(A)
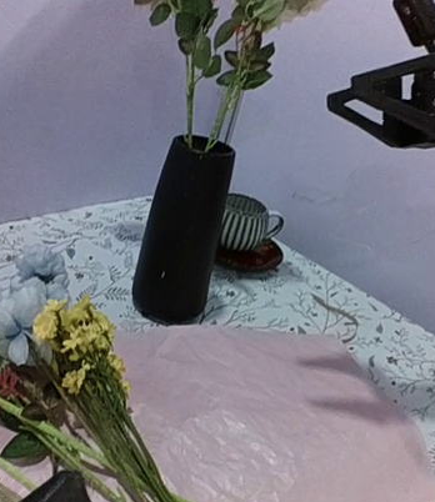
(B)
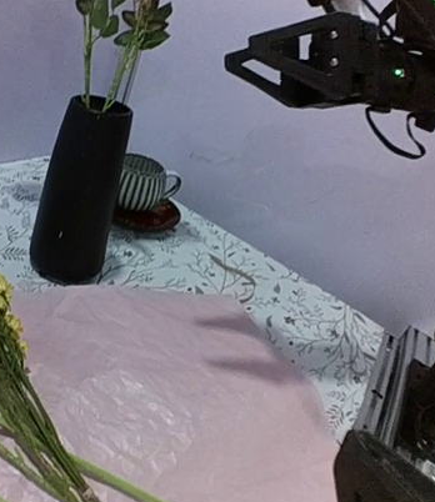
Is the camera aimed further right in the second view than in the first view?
Yes.
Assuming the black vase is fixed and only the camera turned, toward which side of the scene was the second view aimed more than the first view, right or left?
Right.
